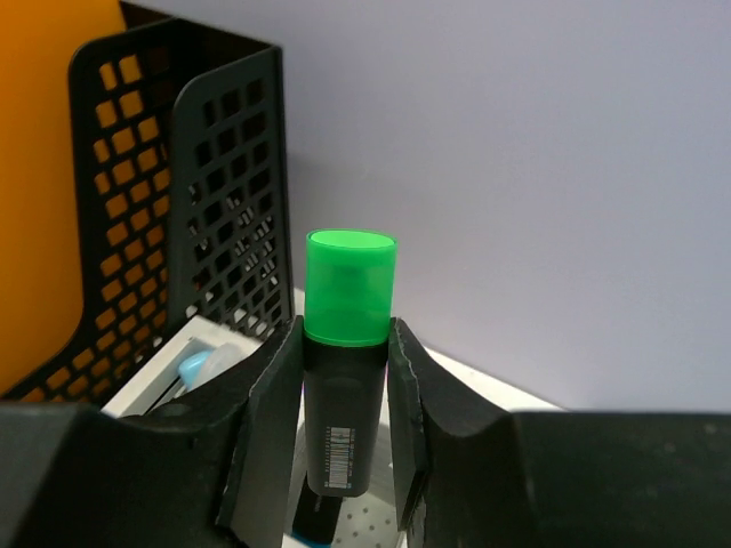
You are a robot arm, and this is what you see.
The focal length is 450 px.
the surface at (363, 120) ↔ the surface at (78, 355) distance (m):
0.280
the surface at (120, 107) ↔ the surface at (511, 306) distance (m):
0.328
the surface at (153, 388) ↔ the surface at (310, 411) distance (m):
0.167
the surface at (310, 411) distance from viewpoint (m):
0.142
the surface at (153, 388) distance to camera (m):
0.266
